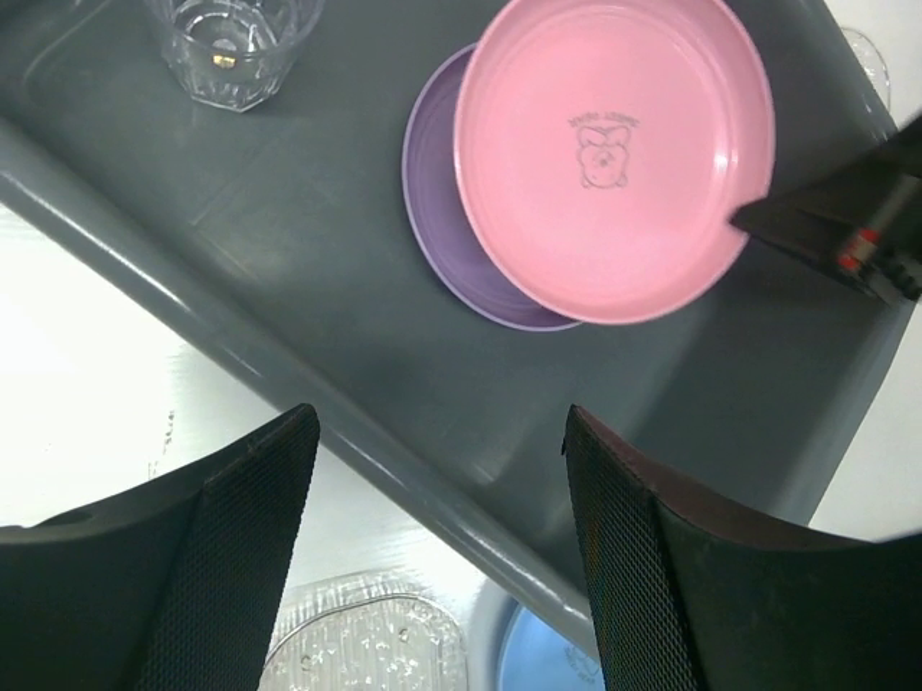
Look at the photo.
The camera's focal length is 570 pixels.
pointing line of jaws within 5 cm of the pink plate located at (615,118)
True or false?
false
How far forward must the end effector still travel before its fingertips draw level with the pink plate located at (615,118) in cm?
23.9 cm
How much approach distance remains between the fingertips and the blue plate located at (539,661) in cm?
0.7 cm
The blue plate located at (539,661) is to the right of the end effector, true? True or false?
true
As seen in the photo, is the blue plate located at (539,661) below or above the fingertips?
below
